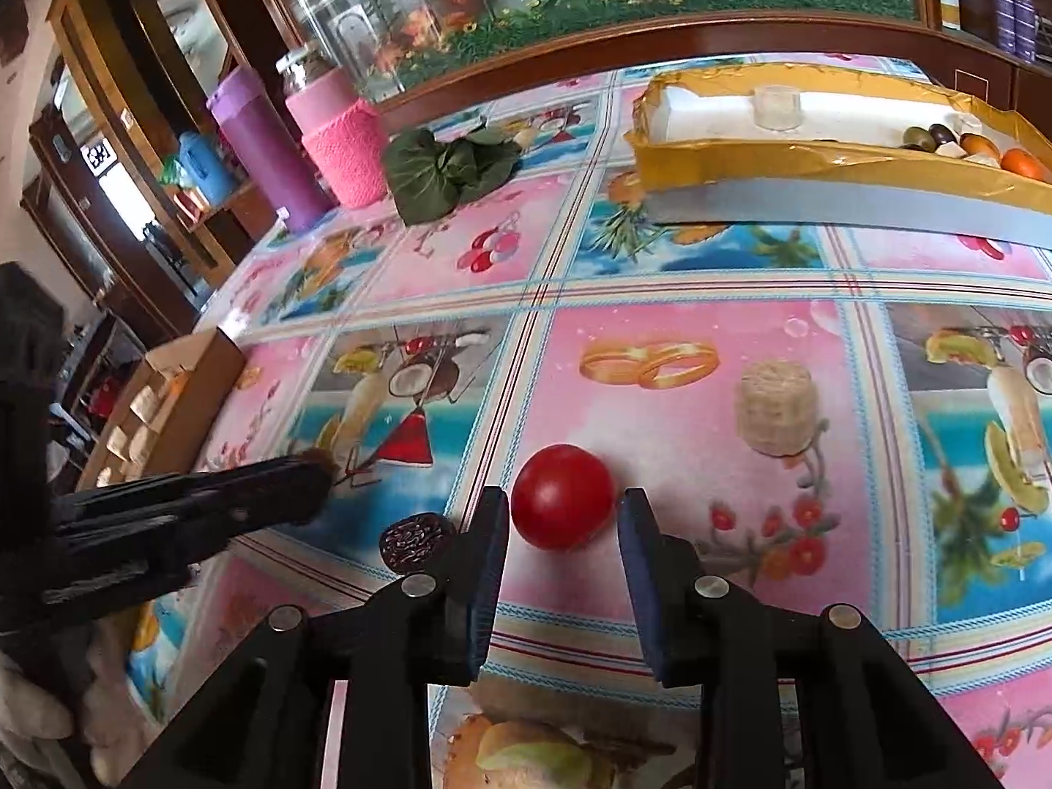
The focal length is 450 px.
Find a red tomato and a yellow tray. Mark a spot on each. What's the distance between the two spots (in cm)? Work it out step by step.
Red tomato: at (561, 497), depth ~ 11.9 cm
Yellow tray: at (858, 170), depth ~ 15.3 cm
Difference in the image plane ~ 18.5 cm
Depth difference = 15.3 - 11.9 = 3.4 cm
Distance = sqrt(difference in the image plane**2 + depth difference**2) = sqrt(18.5**2 + 3.4**2) = 18.8 cm
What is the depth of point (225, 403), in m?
0.267
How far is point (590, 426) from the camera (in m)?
0.161
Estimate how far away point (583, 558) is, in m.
0.132
